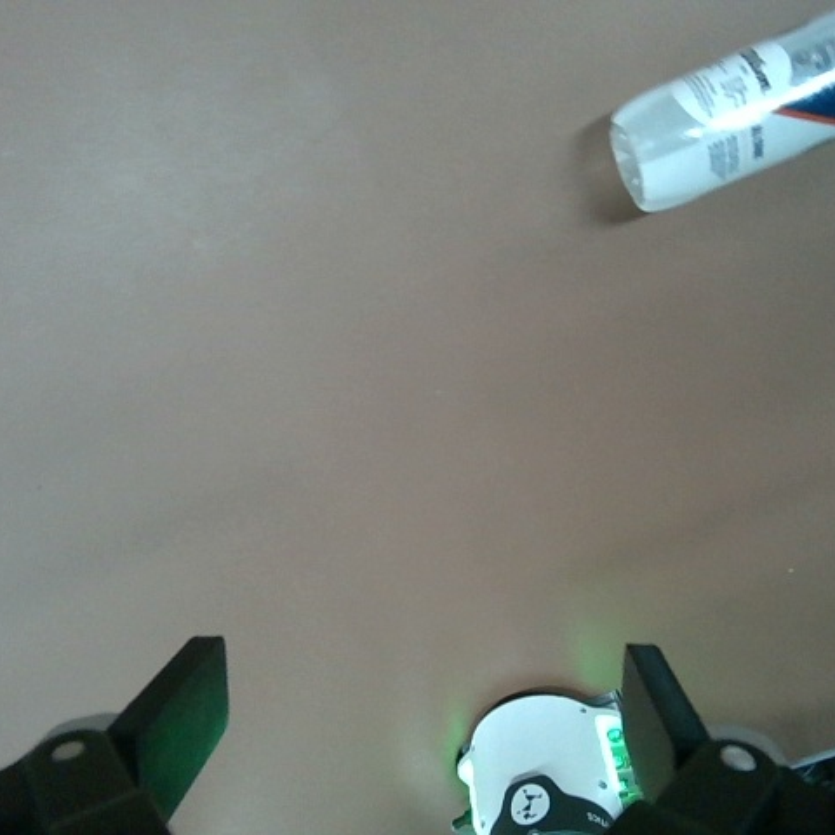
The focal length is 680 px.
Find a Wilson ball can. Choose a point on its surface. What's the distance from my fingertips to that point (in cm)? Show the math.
Where the fingertips would meet: at (426, 679), depth ≈ 16.4 cm
Wilson ball can: at (794, 106), depth ≈ 40.8 cm
Ahead = object depth - fingertip depth = 40.8 - 16.4 = 24.4 cm
Right of the fingertips ≈ 20.9 cm
Down from the fingertips ≈ -25.7 cm
Total distance = √(ahead² + right² + down²) = √(24.4² + 20.9² + (-25.7)²) = 41.1 cm
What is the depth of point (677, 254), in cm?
51.8
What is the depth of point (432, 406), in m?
0.563
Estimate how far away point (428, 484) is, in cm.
59.4
